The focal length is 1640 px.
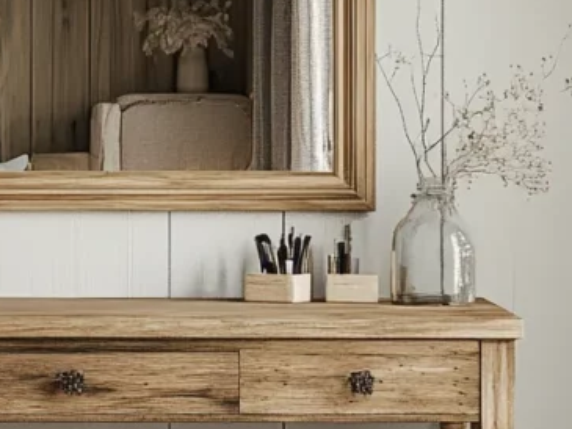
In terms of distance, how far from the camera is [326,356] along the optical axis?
103 inches

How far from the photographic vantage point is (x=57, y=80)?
120 inches

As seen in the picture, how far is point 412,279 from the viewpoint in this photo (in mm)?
2915

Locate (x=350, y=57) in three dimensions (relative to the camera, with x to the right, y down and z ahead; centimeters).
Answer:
(12, -29, 310)

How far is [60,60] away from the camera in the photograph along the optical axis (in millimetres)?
3044

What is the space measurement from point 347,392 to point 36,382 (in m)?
0.49

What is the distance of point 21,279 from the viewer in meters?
3.04

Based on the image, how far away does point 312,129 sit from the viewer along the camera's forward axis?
3.09 m

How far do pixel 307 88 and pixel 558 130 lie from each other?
48cm

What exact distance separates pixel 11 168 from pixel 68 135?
122 millimetres

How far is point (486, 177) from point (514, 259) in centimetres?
16

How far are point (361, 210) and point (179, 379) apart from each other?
655 mm

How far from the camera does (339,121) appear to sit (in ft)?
10.2

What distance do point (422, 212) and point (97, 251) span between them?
1.97ft

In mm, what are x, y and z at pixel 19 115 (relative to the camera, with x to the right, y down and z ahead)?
(-494, -186, 3029)

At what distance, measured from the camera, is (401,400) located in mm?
2621

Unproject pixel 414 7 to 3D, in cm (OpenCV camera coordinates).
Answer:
(23, -39, 315)

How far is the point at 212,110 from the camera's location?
3063 mm
